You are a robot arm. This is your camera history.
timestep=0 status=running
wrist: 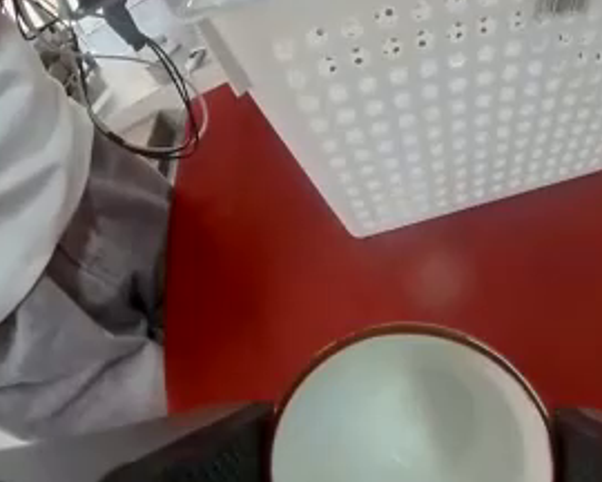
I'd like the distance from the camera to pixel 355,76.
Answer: 164 mm
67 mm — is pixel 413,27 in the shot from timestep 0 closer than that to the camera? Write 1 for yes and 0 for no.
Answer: 0
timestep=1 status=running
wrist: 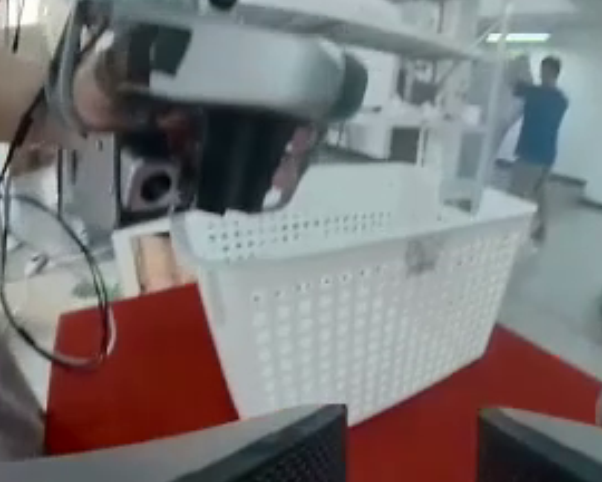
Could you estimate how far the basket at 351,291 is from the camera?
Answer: 258 mm
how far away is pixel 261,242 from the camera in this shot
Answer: 479 mm
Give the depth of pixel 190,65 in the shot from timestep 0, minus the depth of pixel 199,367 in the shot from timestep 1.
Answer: 1602 mm
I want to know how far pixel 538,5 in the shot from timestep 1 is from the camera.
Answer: 3350 mm
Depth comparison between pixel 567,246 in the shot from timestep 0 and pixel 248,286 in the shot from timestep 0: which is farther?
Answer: pixel 248,286 in the shot from timestep 0
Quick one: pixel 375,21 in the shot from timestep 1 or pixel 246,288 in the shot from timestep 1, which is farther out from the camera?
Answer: pixel 375,21 in the shot from timestep 1
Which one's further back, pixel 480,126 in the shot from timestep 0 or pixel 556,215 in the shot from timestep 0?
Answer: pixel 556,215 in the shot from timestep 0
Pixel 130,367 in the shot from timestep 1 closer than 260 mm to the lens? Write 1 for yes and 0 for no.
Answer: 0
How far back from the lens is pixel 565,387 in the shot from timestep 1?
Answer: 322 mm
